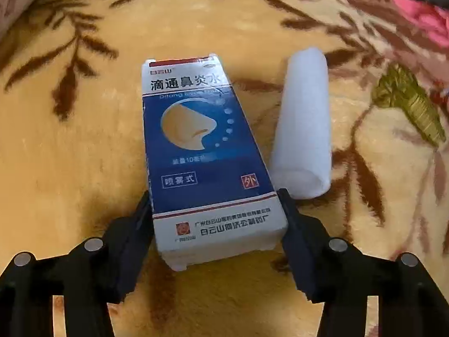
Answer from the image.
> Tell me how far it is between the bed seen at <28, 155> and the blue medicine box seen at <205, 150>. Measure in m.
Roughly 0.114 m
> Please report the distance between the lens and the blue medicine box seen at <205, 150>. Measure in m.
Roughly 0.111 m
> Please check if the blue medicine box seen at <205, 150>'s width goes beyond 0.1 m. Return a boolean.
False
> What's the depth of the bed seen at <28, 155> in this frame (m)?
Roughly 0.128 m
